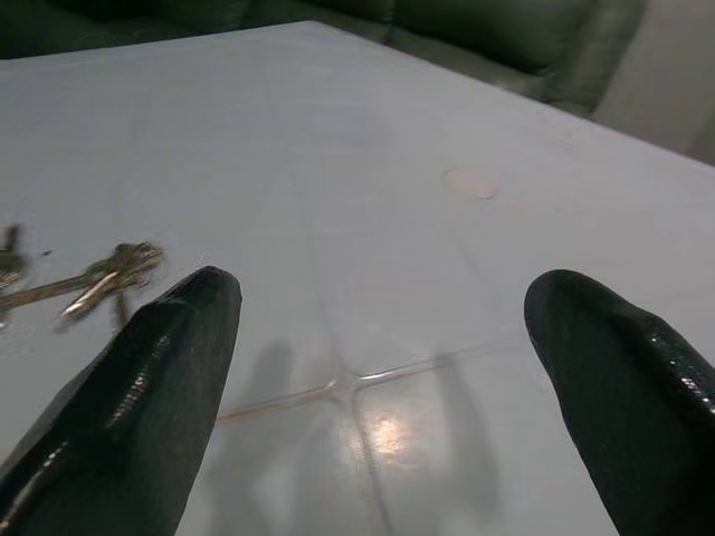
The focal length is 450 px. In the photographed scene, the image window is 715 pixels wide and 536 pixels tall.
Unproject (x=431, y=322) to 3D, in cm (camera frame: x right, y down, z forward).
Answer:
(4.1, 3.3, 25.0)

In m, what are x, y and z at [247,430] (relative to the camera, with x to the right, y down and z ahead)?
(-0.043, 0.066, 0.175)

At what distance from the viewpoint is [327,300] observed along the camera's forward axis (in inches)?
9.60

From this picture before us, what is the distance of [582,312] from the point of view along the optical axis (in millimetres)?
82

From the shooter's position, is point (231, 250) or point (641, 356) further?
point (231, 250)

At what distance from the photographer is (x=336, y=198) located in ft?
1.08

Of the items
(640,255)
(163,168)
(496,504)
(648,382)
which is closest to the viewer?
(648,382)

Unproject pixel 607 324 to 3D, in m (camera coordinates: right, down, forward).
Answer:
(0.042, 0.010, 0.075)

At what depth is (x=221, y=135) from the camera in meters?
0.36

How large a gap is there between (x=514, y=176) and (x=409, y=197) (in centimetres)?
14.1

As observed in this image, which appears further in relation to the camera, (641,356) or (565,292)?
(565,292)

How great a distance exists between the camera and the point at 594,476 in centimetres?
7.9

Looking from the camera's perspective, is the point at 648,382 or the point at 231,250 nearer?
the point at 648,382

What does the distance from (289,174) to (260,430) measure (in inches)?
8.27

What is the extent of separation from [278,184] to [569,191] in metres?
0.29

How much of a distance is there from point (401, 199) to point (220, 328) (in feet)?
0.91

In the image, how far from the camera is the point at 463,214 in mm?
356

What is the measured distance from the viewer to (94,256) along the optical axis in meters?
0.23

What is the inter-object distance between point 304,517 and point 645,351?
13.2 centimetres

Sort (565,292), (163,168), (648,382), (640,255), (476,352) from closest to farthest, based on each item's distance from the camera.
(648,382), (565,292), (476,352), (163,168), (640,255)

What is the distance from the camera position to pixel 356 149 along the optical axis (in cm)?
40.4

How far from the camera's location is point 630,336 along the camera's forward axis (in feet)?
0.23

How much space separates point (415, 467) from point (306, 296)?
0.334 ft
